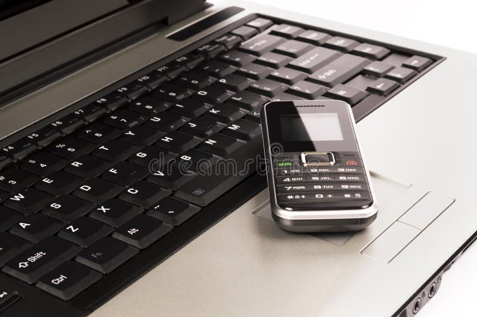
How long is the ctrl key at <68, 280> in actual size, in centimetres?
around 2.6 cm
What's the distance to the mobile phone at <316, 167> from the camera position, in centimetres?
around 43.9 cm
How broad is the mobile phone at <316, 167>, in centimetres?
around 4.3 cm
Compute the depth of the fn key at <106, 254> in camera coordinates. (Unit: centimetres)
around 40.4 cm
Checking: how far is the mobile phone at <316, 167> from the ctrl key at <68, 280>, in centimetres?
around 11.8 cm
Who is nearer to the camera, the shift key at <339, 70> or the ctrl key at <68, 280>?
the ctrl key
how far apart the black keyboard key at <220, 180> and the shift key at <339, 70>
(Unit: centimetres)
around 11.6 cm
